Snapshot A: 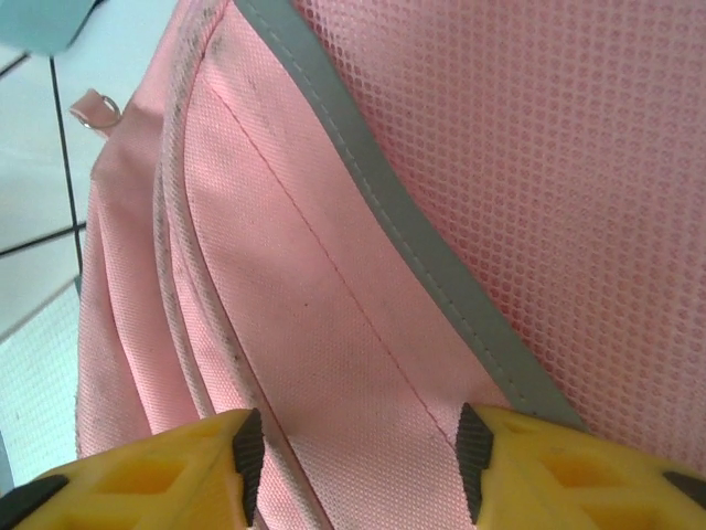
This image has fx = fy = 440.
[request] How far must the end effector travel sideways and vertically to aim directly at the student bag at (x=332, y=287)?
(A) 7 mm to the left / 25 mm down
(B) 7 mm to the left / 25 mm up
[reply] B
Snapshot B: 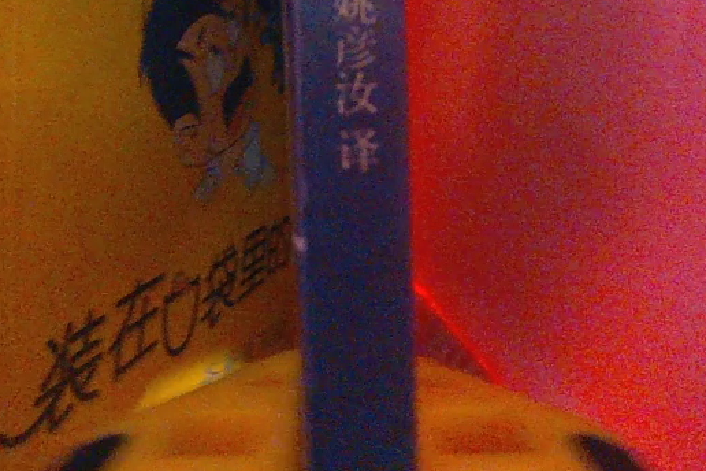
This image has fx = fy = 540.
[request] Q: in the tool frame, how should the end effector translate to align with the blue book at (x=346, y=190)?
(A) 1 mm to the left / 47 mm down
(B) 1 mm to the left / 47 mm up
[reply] B
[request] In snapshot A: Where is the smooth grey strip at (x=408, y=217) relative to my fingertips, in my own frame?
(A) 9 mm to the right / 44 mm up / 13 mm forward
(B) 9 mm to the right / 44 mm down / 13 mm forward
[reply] A
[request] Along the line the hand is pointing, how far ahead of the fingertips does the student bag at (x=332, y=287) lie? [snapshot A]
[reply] 19 mm
